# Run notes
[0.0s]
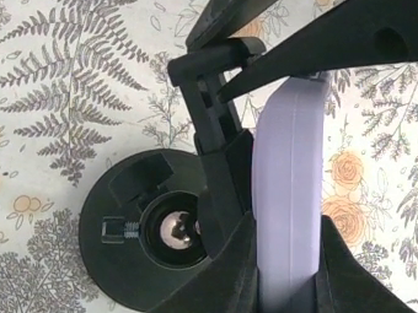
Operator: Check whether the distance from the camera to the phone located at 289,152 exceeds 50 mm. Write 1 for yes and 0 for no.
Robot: 1
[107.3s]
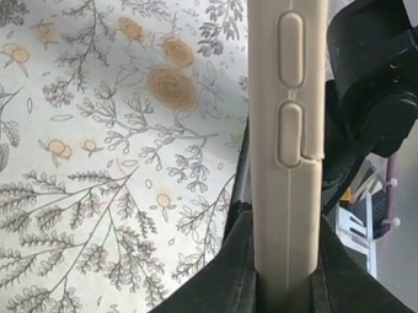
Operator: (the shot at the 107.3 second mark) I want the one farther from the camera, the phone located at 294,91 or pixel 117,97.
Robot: pixel 117,97
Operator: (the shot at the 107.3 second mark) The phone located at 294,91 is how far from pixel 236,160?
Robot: 309 mm
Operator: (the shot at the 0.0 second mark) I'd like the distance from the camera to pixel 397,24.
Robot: 97 mm
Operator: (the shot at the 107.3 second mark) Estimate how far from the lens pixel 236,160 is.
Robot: 392 mm
